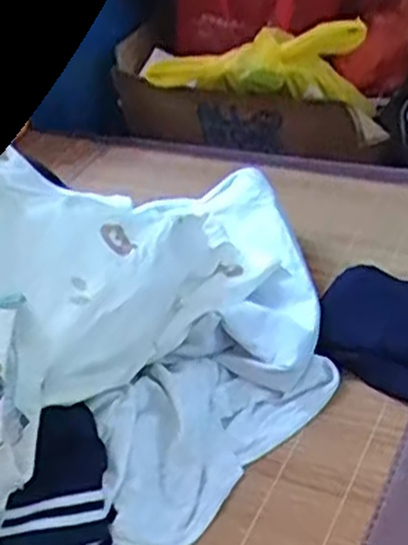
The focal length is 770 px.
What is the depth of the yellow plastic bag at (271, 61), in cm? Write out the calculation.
Opposite edges: (140, 75), (374, 104)
True size ≈ 30.4 cm
Apparent size = √((374 - 140)² + (104 - 75)²) = 236 px
Depth = focal length × true size / apparent size = 770 × 30.4 / 236 = 99.2 cm
